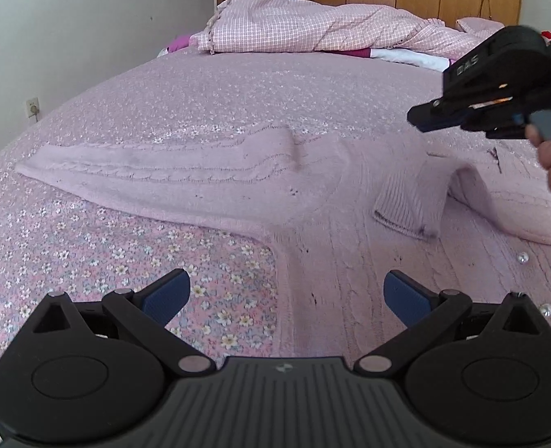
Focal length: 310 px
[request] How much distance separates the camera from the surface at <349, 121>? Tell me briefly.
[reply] Looks like 469 millimeters.
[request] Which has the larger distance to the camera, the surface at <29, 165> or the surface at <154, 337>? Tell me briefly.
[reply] Farther: the surface at <29, 165>
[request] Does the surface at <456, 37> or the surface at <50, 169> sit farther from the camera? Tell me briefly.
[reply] Farther: the surface at <456, 37>
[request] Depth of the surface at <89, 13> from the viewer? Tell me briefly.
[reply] Somewhere near 1324 millimeters.
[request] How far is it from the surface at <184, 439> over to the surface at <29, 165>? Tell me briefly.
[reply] Looks like 520 millimeters.
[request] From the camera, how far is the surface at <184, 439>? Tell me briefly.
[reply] 41 millimeters or so.
